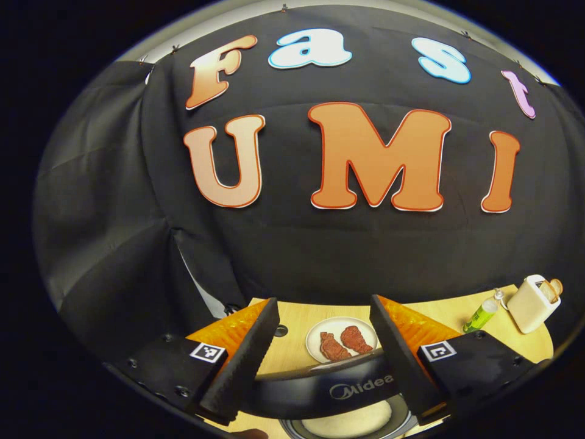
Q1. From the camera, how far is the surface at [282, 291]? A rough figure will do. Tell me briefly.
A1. The estimated depth of the surface at [282, 291] from the camera is 737 mm.

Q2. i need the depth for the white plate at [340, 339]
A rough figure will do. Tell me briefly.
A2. The distance from the camera to the white plate at [340, 339] is 433 mm.

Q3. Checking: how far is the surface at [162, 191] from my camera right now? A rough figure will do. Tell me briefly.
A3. The surface at [162, 191] has a depth from the camera of 698 mm.

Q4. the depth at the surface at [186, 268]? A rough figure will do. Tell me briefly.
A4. Seen from the camera, the surface at [186, 268] lies at a depth of 845 mm.

